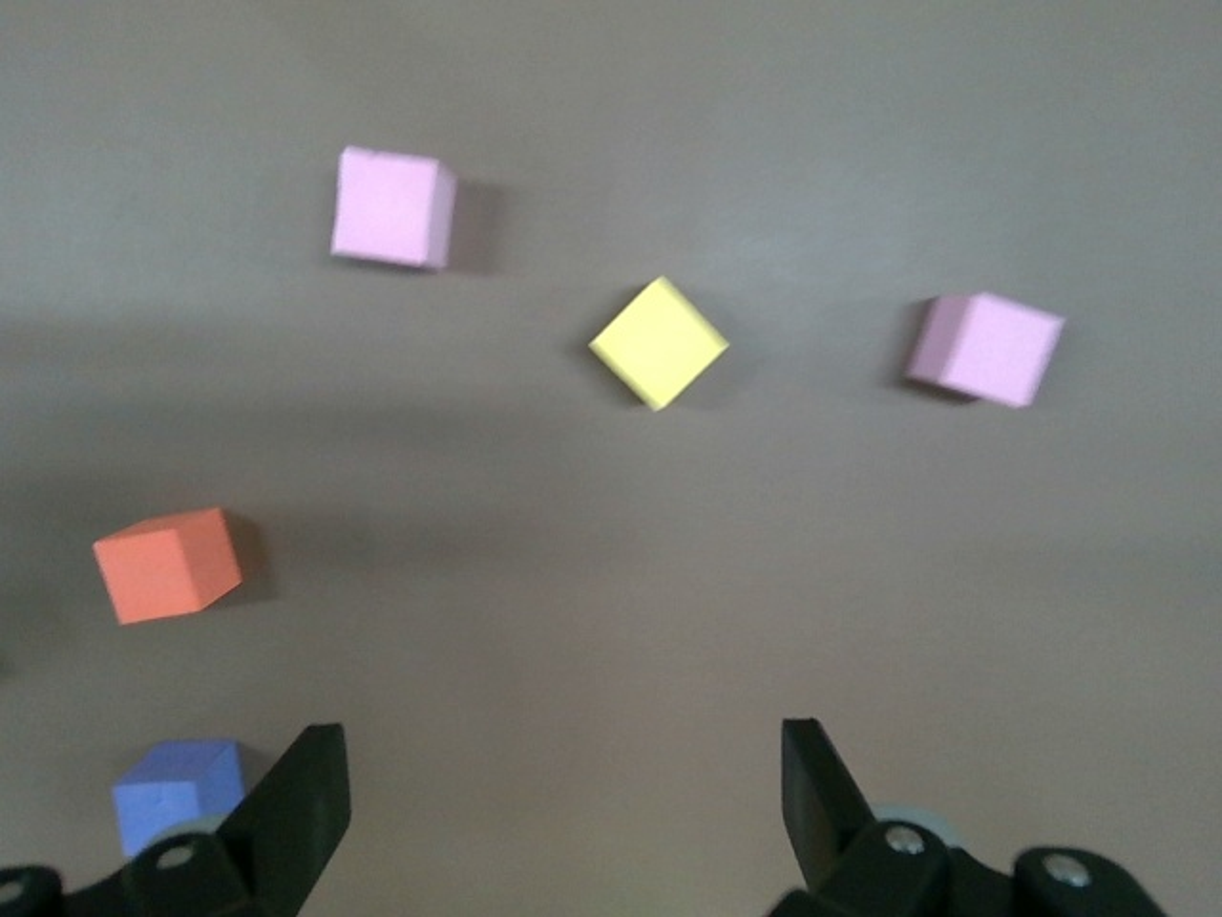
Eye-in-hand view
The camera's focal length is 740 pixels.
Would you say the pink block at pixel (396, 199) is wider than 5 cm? yes
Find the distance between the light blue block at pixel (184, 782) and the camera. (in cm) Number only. 53.8
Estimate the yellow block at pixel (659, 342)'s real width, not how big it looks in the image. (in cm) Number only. 6.5
